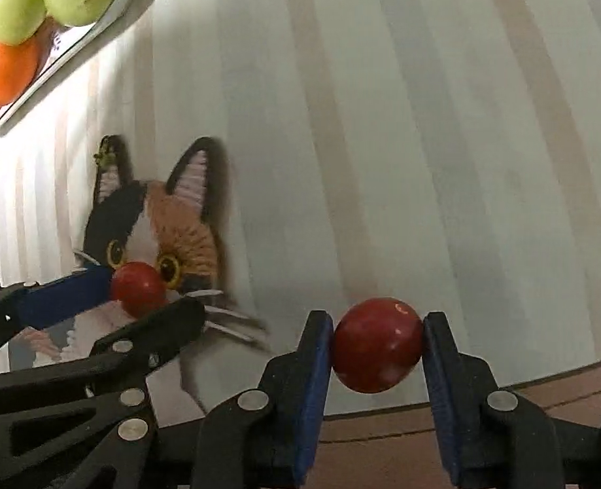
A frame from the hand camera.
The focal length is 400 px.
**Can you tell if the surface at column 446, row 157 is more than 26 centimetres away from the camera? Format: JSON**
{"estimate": false}

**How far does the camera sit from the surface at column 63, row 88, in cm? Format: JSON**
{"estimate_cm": 23.1}

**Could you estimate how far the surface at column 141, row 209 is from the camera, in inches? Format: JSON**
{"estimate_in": 7.6}

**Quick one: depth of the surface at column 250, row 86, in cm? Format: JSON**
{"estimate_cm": 17.0}

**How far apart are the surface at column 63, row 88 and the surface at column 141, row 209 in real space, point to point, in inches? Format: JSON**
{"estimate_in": 5.1}

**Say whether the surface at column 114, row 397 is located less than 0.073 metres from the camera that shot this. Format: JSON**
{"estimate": false}

